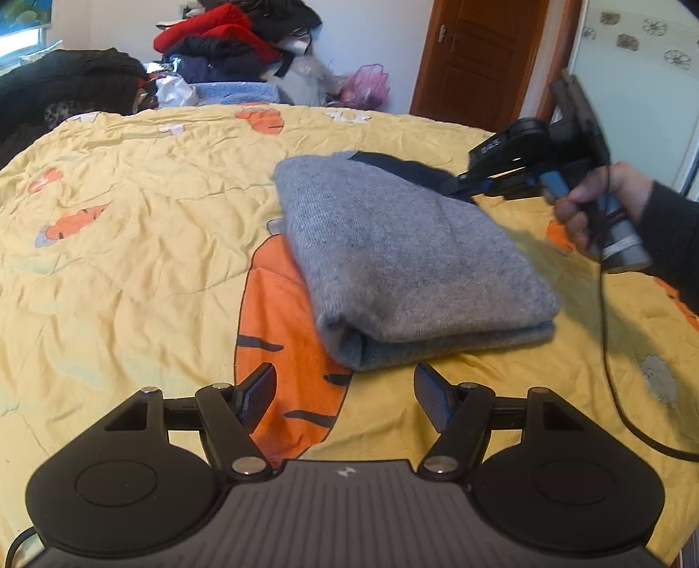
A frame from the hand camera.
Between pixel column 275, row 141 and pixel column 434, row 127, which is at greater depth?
pixel column 434, row 127
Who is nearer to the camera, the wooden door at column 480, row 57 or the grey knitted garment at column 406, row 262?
grey knitted garment
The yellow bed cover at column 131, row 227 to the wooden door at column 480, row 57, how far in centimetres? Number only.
259.0
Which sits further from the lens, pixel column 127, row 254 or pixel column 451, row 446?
pixel column 127, row 254
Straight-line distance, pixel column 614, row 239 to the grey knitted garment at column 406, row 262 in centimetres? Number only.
18.0
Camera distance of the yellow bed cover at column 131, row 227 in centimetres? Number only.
24.8
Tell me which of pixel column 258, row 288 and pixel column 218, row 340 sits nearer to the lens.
pixel column 218, row 340
